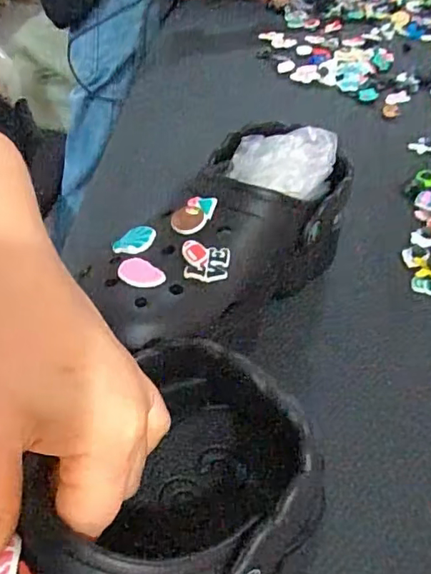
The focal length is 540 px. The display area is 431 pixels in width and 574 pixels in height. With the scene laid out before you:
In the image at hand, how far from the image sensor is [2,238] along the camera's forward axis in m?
0.164

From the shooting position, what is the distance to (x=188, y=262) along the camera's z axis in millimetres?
303

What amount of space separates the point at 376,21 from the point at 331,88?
0.861ft

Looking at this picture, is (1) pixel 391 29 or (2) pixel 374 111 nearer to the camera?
(2) pixel 374 111

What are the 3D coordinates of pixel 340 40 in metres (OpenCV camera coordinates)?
(0.172, -0.358, 0.821)

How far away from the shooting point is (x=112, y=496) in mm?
174

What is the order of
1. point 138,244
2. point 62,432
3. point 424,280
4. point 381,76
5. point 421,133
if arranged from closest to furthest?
point 62,432 < point 138,244 < point 424,280 < point 421,133 < point 381,76

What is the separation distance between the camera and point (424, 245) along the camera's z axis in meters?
0.468

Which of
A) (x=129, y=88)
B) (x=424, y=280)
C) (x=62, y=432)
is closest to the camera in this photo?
(x=62, y=432)

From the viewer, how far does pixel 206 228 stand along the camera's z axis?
31.8cm

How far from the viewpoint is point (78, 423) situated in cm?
16.3

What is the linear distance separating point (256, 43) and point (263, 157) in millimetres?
565

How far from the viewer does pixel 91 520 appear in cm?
17.2

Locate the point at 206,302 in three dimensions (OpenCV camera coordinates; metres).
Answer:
(-0.008, 0.008, 0.297)

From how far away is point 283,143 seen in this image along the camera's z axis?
354 mm

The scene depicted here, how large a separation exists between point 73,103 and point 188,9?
0.915 ft

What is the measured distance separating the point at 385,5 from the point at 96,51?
0.475 m

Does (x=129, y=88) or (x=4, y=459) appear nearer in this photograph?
(x=4, y=459)

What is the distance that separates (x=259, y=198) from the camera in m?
0.320

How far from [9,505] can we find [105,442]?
0.045 metres

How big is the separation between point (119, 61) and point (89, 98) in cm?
9.2

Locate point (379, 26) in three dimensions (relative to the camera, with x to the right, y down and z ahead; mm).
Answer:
(239, -396, 870)
